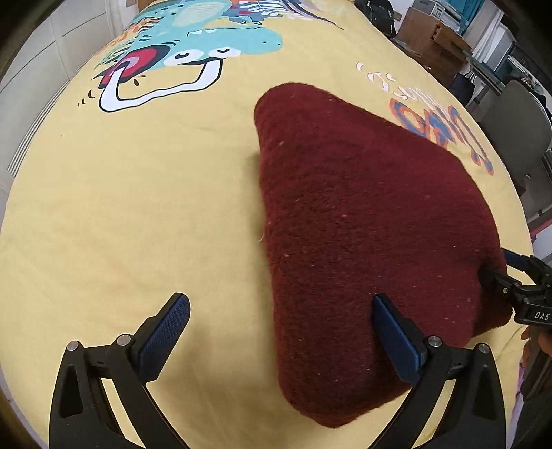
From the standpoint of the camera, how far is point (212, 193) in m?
0.190

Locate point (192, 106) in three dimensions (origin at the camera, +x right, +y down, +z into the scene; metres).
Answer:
(-0.113, -0.166, 0.229)

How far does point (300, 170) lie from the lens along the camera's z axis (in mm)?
119

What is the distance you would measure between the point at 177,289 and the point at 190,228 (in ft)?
0.179

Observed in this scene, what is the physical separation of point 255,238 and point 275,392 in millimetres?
133

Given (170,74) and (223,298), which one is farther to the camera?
(170,74)

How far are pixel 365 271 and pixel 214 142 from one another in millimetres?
195

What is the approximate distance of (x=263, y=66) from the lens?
283mm

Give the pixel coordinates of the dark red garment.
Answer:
(362, 225)

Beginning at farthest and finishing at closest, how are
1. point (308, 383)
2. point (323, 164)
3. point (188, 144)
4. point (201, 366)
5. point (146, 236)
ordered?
point (188, 144) > point (146, 236) > point (201, 366) > point (323, 164) > point (308, 383)

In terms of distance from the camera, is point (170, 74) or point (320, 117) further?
point (170, 74)

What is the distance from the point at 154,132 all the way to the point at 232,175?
0.129 m

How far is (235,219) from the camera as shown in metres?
0.184

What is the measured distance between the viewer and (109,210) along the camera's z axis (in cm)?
17.1

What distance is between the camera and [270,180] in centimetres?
13.2

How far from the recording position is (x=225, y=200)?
189mm

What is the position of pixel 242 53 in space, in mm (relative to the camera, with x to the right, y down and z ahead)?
(-69, -348, 302)

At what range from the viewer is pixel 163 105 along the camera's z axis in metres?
0.228
